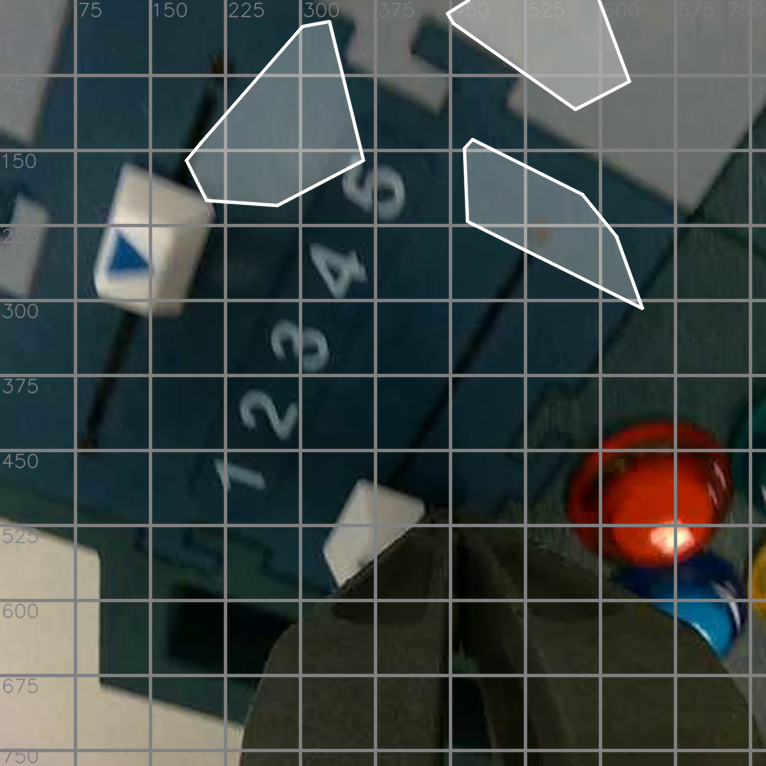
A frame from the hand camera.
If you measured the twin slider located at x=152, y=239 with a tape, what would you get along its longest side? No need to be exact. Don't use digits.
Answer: two centimetres
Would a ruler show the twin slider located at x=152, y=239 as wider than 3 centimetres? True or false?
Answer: false
